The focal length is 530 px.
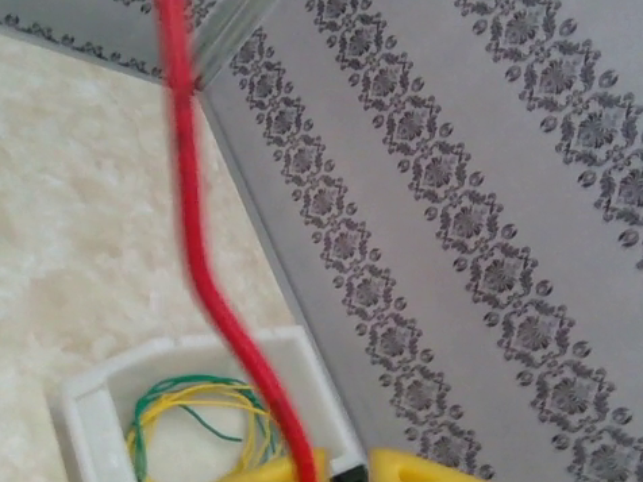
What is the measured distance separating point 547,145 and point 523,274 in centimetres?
11.5

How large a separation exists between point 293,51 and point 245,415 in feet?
1.41

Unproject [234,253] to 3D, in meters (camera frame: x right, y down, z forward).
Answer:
(-0.091, 0.013, 0.567)

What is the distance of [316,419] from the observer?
16.43 inches

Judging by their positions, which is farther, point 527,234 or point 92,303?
point 527,234

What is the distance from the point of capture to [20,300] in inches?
14.94

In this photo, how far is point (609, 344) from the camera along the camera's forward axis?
0.41 meters

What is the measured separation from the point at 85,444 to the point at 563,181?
1.350 feet

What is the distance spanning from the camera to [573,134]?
44.6 cm

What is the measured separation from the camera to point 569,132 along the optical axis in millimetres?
448

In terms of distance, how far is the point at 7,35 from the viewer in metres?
0.57

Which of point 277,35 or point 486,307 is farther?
point 277,35

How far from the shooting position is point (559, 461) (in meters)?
0.43

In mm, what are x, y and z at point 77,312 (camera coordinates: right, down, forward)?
(-183, 54, 403)

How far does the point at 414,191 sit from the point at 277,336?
0.22 m

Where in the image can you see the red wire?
[181,80]

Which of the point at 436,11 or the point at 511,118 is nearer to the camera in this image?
the point at 511,118

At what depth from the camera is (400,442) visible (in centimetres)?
52.9
